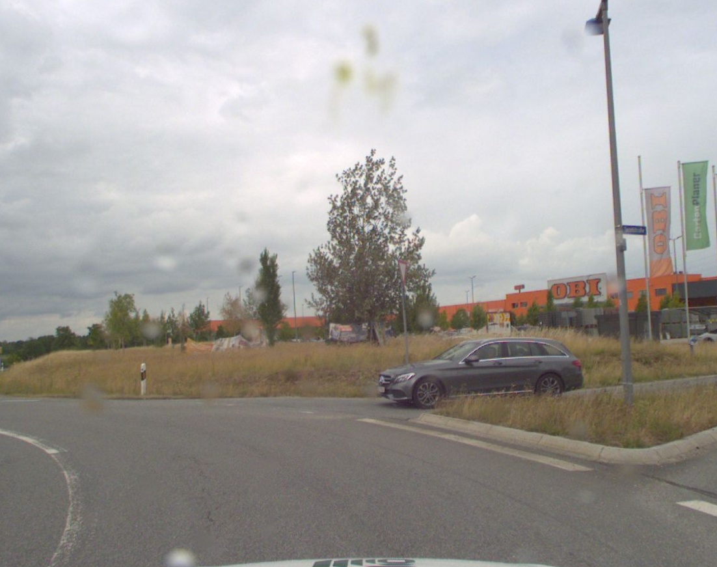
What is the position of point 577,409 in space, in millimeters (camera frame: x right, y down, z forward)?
(3249, 1859, 9330)

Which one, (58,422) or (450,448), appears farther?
(58,422)

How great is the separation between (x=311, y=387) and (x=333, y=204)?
18400 mm

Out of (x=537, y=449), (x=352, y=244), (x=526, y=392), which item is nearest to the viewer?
(x=537, y=449)

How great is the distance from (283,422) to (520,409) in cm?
411

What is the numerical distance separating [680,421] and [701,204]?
27.2 m

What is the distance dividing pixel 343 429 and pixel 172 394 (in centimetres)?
953

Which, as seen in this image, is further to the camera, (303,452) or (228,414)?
(228,414)

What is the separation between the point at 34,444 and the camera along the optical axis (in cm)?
948

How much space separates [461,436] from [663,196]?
2601 centimetres

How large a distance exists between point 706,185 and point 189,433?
101 ft

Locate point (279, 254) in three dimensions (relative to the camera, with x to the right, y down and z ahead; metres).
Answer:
(-5.22, -1.81, 41.08)

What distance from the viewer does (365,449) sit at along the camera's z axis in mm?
8151

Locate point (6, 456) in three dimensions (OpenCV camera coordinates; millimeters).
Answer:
(-4829, 2340, 8487)

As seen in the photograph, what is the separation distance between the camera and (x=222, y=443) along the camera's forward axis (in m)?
9.04

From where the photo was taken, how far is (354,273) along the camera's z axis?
3510cm

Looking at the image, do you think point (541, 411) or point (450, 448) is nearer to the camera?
point (450, 448)

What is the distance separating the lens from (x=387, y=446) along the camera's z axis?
8284 millimetres

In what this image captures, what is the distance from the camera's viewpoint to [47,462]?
7.86 m

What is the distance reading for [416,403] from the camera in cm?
1306

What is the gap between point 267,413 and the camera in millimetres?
12614

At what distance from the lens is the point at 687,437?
7.90 metres

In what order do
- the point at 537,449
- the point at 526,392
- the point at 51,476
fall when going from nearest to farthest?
the point at 51,476 < the point at 537,449 < the point at 526,392
